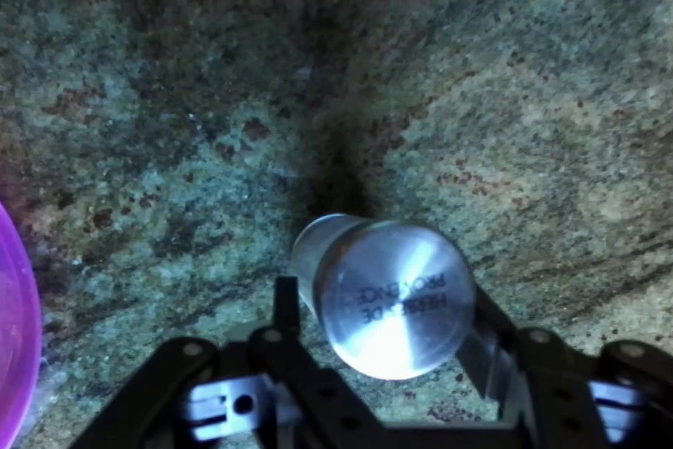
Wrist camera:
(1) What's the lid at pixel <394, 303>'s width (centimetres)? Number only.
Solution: 4.3
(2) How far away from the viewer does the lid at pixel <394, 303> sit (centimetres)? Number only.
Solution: 13.8
